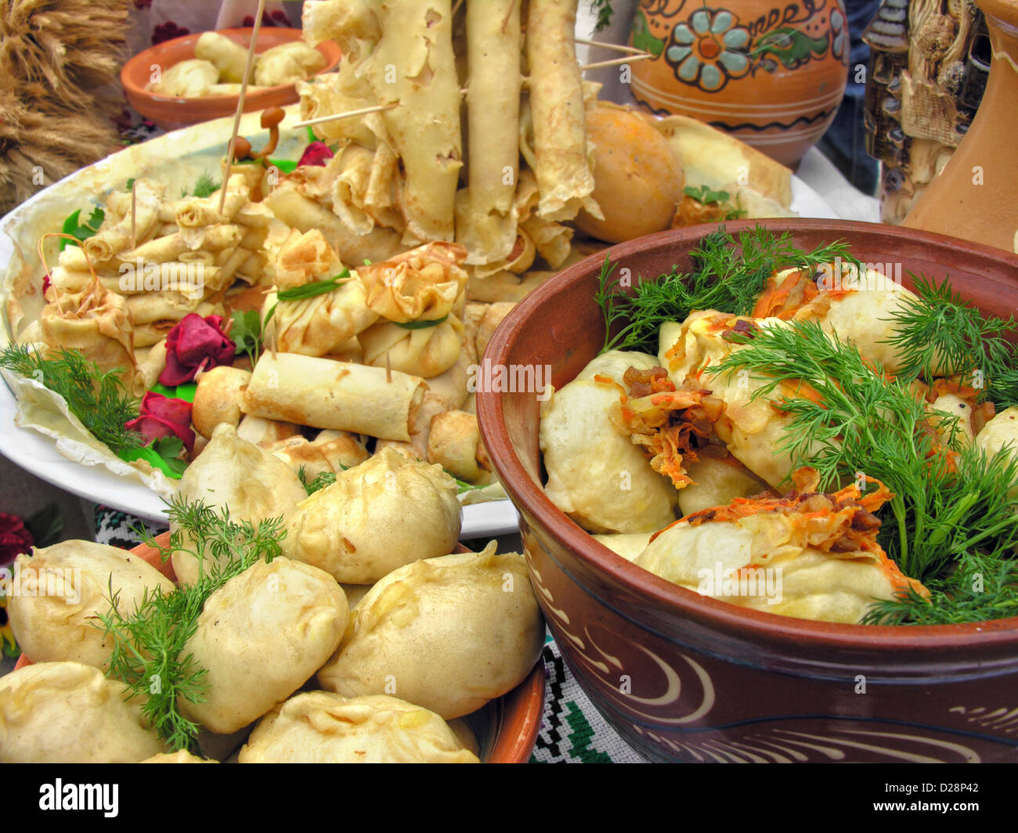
Q: What's the extra depth of the rolled crepe near (x=333, y=394) beyond the steamed dumpling near (x=784, y=555)?
A: The rolled crepe near (x=333, y=394) is 24.8cm farther back.
Q: Give me the range from the camera to the fresh dill garnish near (x=702, y=285).
A: Close to 50.5cm.
Q: How far away from the viewer does the pile of dumplings near (x=232, y=64) sit?
A: 102.6cm or so.
